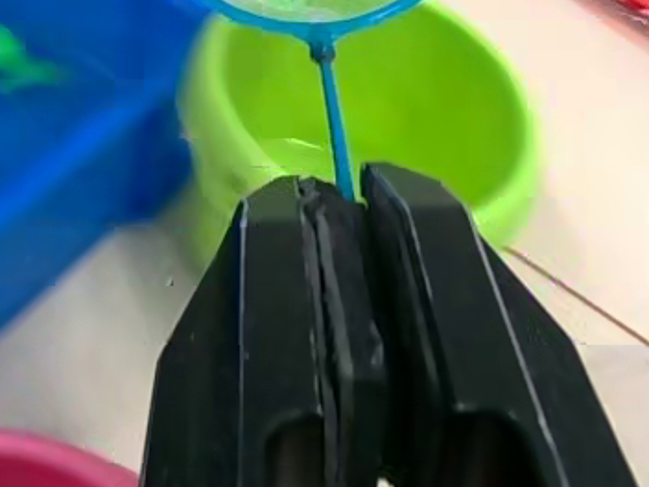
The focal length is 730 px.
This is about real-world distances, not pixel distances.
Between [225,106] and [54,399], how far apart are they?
4.20 inches

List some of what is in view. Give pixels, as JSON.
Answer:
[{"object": "green bucket", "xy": [412, 115]}]

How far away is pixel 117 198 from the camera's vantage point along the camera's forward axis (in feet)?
0.80

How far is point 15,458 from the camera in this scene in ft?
0.51

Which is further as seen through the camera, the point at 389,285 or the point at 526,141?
the point at 526,141

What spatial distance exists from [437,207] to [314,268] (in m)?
0.01

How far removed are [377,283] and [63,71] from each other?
0.826 ft

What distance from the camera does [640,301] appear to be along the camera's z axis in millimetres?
313

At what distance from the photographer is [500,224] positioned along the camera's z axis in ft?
0.70

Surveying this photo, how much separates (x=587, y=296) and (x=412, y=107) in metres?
0.11

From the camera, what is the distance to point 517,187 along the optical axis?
218 mm

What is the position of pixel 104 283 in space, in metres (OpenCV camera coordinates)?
(-0.076, 0.014, 0.250)

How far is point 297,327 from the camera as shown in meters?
0.06

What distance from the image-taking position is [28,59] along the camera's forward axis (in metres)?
0.28

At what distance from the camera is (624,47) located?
433 mm

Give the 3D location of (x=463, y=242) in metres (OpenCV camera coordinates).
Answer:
(0.013, 0.000, 0.071)

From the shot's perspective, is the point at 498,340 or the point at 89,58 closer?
the point at 498,340
